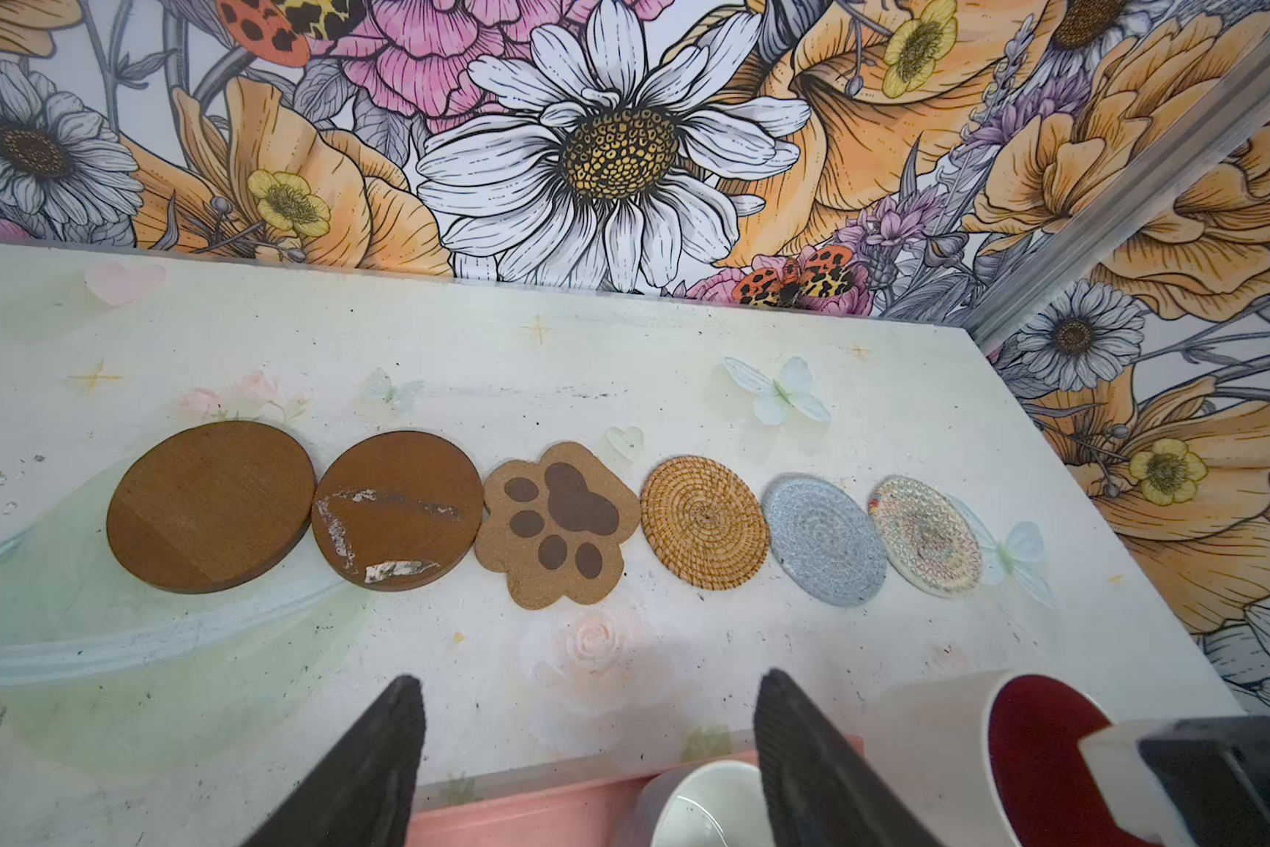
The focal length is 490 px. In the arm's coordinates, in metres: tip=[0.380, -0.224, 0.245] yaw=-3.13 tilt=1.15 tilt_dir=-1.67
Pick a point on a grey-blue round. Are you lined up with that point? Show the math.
Grey-blue round: pixel (827, 547)
Going straight down, the gripper lands at: (489, 795)
Error right in the picture ≈ 0.255 m
Error up in the picture ≈ 0.158 m
Picture right, in the arm's axes = (cos(yaw), sin(yaw)) = (cos(-3.13), sin(-3.13)) = (-1.000, -0.012)
Picture up, in the arm's axes = (-sin(yaw), cos(yaw)) = (0.012, -1.000)
Move = error right × picture right + error up × picture up = 0.255 × (-1.000, -0.012) + 0.158 × (0.012, -1.000) = (-0.253, -0.161) m
Goal = tip + move = (0.380, -0.224) + (-0.253, -0.161) = (0.127, -0.385) m
Length of the move = √((-0.253)² + (-0.161)²) = 0.300 m
Lined up (within 0.02 m)? 0.300 ≥ 0.02, so no
